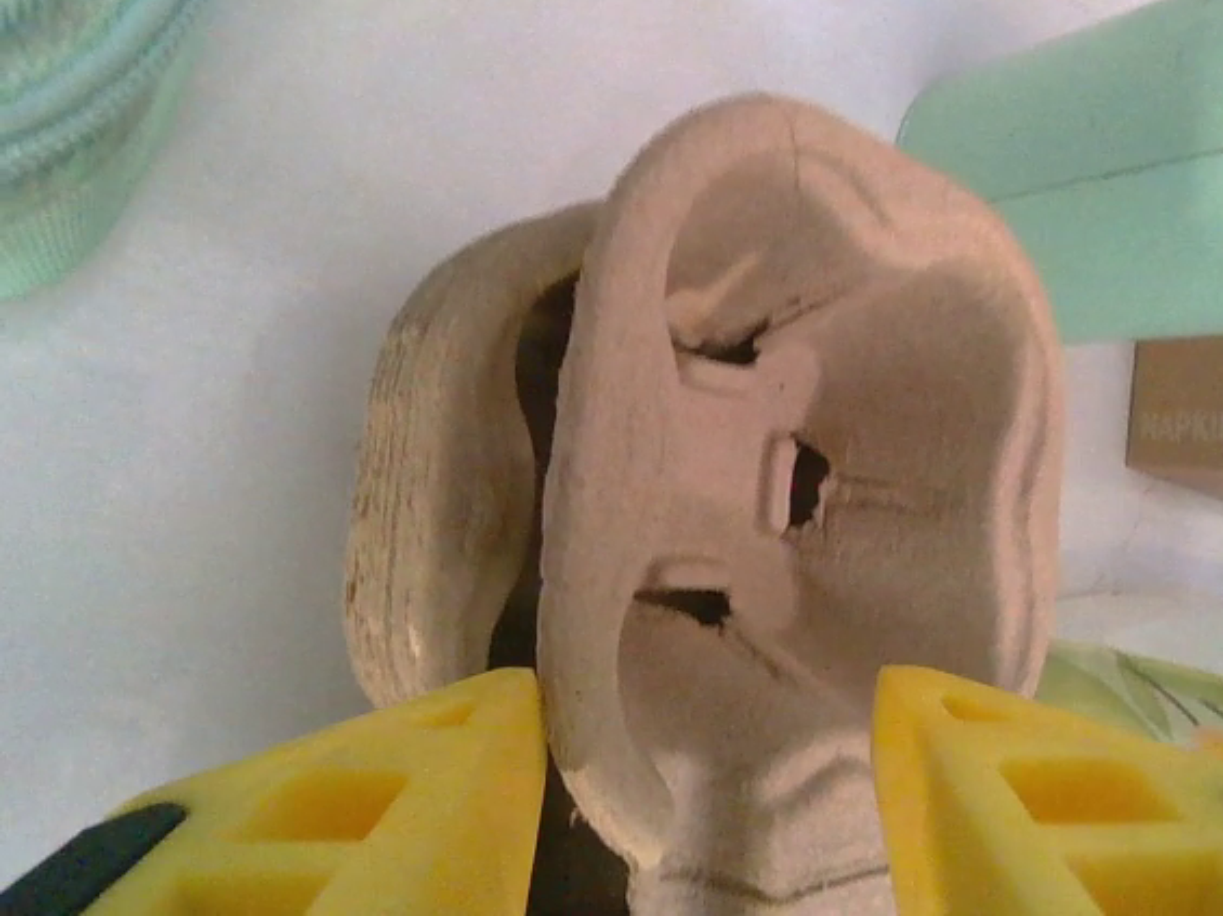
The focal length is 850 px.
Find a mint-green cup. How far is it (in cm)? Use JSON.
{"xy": [1180, 156], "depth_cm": 21.8}
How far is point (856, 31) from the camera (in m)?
0.287
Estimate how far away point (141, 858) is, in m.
0.058
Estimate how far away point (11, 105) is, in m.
0.082
